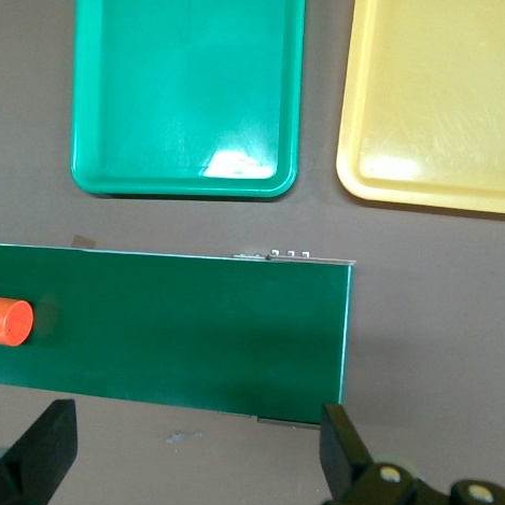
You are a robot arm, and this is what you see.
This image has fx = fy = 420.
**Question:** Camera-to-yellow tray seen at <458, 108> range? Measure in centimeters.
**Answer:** about 42.1 centimeters

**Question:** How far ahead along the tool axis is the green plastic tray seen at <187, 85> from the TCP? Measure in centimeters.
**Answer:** about 33.2 centimeters

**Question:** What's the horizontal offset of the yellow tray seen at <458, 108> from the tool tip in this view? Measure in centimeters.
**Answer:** 24.6 centimeters to the right

